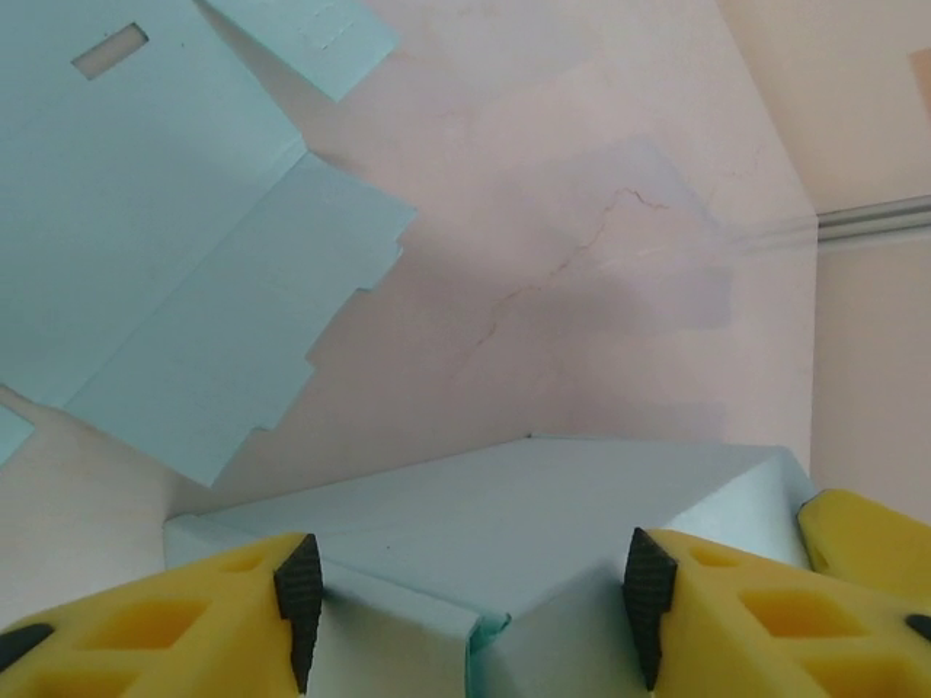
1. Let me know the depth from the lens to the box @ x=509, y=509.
The box @ x=509, y=509 has a depth from the camera of 5.1in.
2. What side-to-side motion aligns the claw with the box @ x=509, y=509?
Relative to the jaws, the side-to-side position of the box @ x=509, y=509 is 0.3in right.
